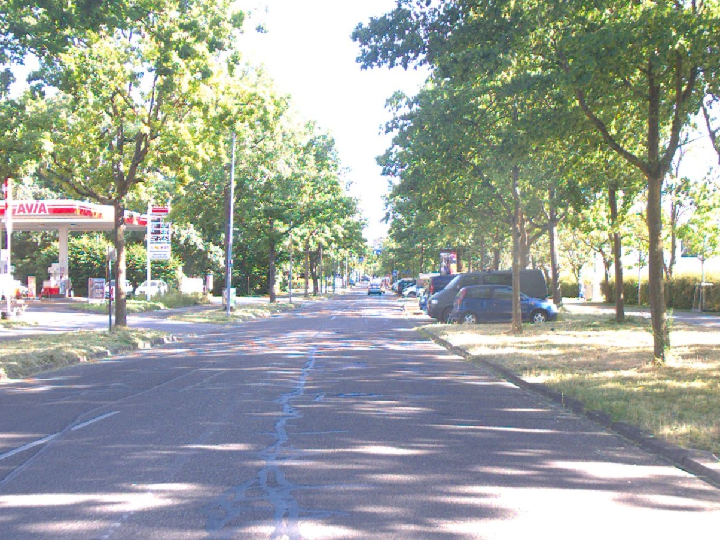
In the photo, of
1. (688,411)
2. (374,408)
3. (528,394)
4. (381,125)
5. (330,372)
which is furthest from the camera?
(381,125)

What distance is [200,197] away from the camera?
163 feet

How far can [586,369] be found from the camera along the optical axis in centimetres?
1657

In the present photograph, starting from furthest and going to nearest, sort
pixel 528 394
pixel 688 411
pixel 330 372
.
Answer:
1. pixel 330 372
2. pixel 528 394
3. pixel 688 411

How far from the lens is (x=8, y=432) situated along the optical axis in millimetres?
10574

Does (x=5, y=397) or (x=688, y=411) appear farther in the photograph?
(x=5, y=397)

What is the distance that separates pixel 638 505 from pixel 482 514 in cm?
125

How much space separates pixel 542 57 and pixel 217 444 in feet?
25.3

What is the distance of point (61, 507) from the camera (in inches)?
263

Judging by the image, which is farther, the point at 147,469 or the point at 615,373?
the point at 615,373

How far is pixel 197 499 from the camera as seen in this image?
6.80 metres

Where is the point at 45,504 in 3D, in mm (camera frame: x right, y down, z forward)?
(-2215, 1570, 6782)

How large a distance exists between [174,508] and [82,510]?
61 centimetres

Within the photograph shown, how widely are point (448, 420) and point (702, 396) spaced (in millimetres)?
3594

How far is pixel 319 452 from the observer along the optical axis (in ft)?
28.6

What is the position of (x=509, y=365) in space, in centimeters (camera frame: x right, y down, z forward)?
(279, 168, 1794)

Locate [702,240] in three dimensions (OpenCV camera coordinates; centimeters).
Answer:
(1577, -130, 4438)

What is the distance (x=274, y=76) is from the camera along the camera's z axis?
157 ft

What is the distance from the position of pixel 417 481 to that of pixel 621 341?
1762 centimetres

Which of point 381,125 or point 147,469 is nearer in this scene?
point 147,469

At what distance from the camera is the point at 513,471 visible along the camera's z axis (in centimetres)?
800

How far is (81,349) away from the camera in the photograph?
22.9 meters

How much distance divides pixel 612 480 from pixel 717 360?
39.5 ft
